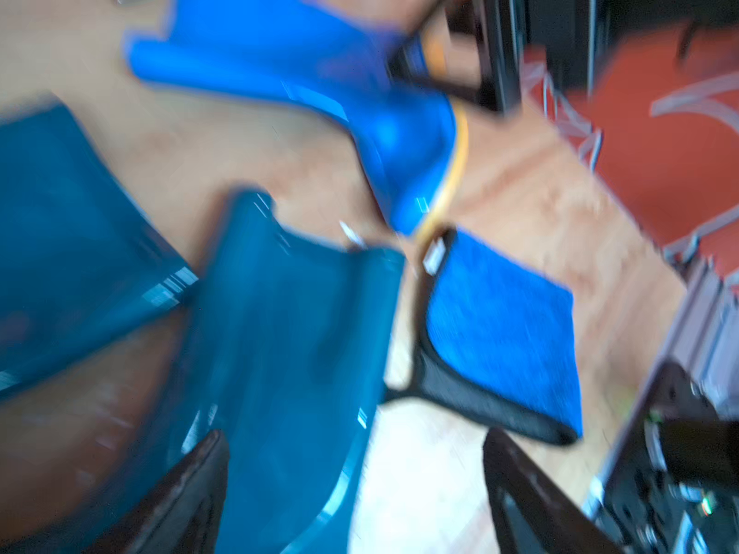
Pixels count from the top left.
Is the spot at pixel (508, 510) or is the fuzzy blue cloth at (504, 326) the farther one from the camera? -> The fuzzy blue cloth at (504, 326), I'd say.
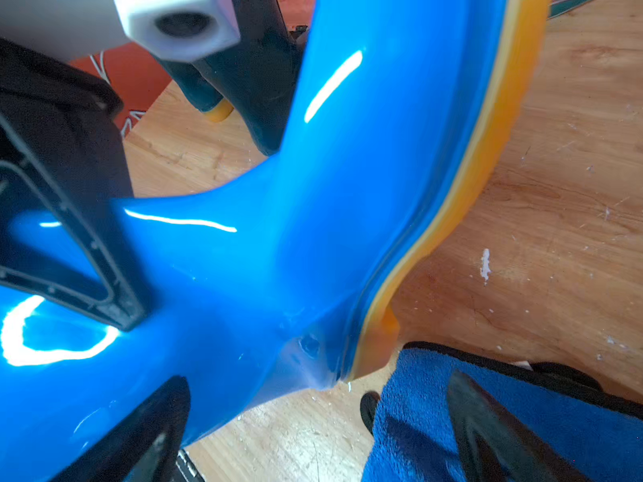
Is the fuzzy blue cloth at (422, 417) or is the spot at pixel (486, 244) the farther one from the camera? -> The spot at pixel (486, 244), I'd say.
